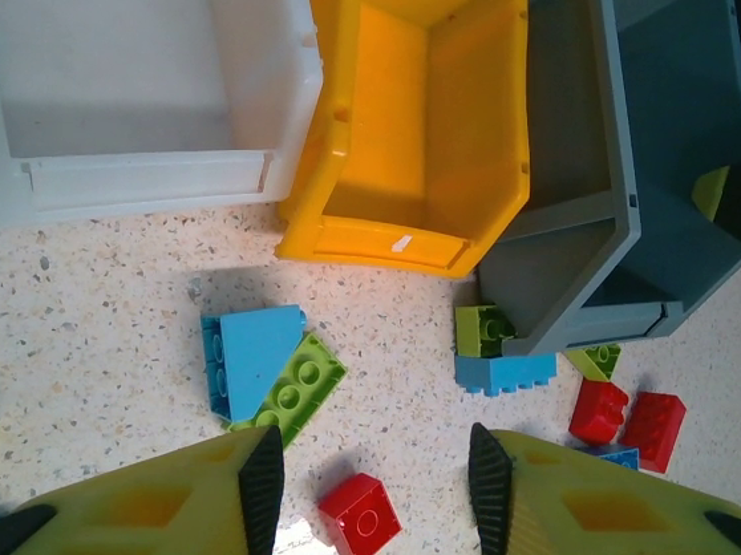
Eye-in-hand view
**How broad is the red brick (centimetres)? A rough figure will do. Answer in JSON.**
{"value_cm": 4}

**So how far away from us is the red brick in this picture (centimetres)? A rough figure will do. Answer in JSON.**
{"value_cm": 26}

